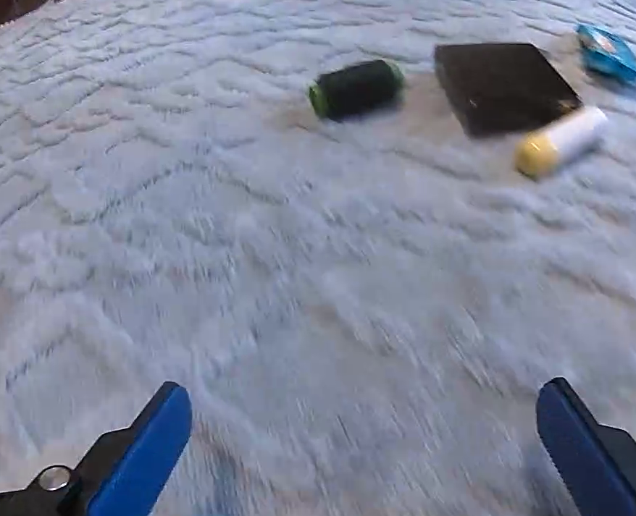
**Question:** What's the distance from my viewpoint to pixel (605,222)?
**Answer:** 175 mm

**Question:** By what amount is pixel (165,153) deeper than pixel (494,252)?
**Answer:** 61 mm

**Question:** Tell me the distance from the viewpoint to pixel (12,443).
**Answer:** 136 mm

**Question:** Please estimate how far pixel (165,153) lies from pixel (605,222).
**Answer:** 228 mm

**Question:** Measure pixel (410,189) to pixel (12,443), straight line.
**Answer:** 207 mm

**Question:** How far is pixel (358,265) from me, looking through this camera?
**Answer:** 175 mm

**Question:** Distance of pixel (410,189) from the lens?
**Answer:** 201 mm

